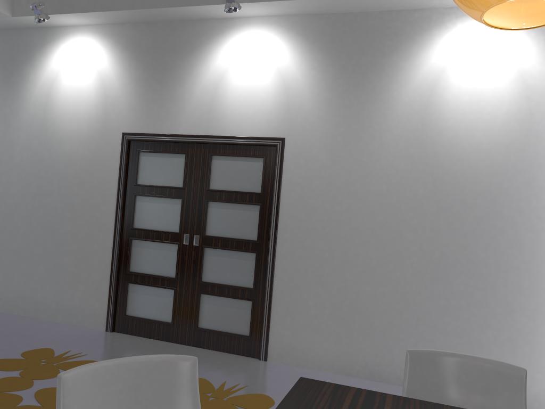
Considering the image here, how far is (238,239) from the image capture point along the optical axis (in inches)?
176

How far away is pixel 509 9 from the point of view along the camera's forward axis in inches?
46.1

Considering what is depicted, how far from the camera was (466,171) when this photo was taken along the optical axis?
12.7 ft

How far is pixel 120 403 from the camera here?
1.68 m

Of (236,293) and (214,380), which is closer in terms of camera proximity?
(214,380)

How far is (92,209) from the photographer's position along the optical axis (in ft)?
16.3

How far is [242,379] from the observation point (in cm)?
383

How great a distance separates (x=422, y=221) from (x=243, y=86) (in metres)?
2.06

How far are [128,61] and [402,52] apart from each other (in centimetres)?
276

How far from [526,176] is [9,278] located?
5285 mm

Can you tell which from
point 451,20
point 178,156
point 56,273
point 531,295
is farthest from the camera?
point 56,273

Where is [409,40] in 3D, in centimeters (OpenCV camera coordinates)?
(117, -140, 404)

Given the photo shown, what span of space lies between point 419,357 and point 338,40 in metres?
2.99

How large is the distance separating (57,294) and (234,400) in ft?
8.78

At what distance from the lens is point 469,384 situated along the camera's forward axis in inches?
83.4

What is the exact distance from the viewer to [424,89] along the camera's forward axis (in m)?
3.99

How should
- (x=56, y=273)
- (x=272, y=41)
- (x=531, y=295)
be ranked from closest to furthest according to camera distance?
(x=531, y=295) < (x=272, y=41) < (x=56, y=273)

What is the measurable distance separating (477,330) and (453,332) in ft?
0.61

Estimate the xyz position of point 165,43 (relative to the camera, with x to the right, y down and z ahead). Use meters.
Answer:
(-1.08, -1.63, 4.77)

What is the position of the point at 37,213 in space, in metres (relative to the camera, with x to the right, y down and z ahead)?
(-2.58, 0.10, 5.19)

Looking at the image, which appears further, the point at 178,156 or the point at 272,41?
the point at 178,156

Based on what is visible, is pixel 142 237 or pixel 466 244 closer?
pixel 466 244

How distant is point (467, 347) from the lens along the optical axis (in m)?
3.82
